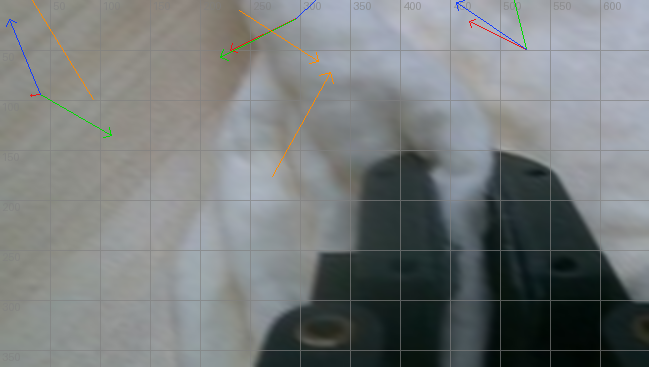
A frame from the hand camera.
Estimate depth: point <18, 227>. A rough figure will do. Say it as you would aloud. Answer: eleven centimetres
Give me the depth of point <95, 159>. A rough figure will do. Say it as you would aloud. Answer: twelve centimetres
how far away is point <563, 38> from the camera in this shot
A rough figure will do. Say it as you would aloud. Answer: ten centimetres
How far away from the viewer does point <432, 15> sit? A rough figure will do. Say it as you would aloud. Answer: ten centimetres
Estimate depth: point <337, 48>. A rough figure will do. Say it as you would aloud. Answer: nine centimetres
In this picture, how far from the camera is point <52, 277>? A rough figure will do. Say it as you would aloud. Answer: eleven centimetres
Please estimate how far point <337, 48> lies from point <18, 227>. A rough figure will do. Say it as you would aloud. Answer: six centimetres
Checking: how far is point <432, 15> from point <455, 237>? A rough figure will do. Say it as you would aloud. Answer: three centimetres
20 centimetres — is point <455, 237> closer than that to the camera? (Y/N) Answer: Y
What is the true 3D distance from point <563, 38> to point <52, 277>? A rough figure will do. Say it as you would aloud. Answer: eight centimetres
